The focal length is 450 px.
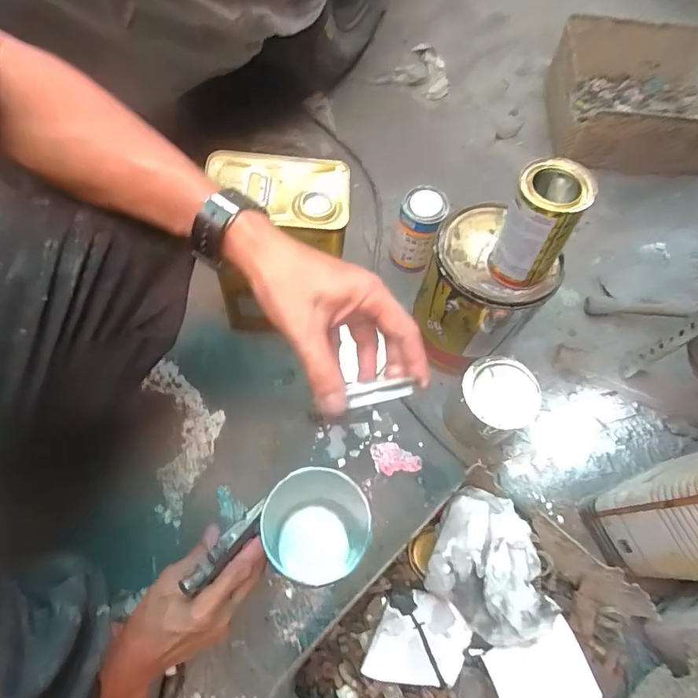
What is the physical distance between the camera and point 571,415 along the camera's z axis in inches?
26.96

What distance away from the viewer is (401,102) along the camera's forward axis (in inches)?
39.56

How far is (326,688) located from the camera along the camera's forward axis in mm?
515

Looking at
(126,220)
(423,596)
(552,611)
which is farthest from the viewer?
(423,596)

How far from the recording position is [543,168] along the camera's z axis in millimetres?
456

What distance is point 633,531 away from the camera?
0.528 m

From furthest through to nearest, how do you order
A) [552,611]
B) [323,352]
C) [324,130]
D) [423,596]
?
[324,130] > [423,596] > [552,611] > [323,352]

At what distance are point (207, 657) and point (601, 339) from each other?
73.6cm

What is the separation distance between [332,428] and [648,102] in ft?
3.139

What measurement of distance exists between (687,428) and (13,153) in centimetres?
86.1

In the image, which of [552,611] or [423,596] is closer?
[552,611]

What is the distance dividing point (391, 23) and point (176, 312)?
109.0cm

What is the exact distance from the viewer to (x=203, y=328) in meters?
0.730

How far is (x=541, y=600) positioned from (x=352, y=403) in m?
0.356

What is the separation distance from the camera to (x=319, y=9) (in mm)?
697

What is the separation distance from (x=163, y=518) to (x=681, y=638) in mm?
617

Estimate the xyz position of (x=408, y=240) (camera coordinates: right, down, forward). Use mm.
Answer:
(97, -177, 733)

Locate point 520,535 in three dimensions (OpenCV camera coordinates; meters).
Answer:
(0.201, 0.218, 0.526)

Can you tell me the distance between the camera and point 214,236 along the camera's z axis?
0.305m

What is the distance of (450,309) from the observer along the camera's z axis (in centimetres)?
56.6

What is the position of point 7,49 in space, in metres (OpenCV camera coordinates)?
(-0.216, -0.189, 0.284)

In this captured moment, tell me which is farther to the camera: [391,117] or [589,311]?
[391,117]
